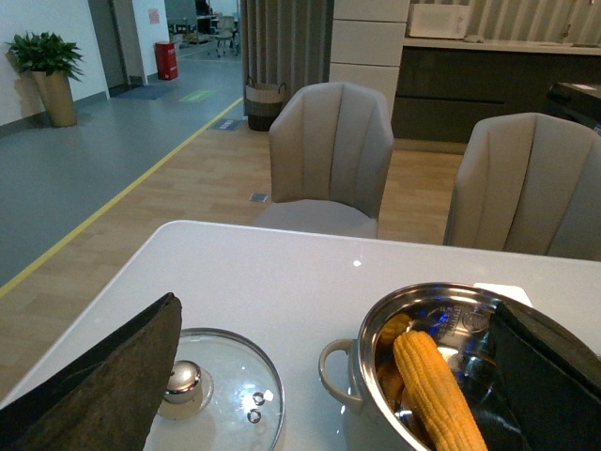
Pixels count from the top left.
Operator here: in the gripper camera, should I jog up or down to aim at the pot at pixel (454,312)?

Down.

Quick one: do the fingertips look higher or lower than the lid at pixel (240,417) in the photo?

Higher.

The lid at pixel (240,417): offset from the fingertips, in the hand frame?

7.8 cm left, 34.3 cm down, 19.6 cm forward.

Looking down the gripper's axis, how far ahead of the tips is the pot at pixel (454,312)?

25.4 cm.

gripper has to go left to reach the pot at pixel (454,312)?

Nope.

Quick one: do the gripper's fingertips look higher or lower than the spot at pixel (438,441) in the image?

Higher.

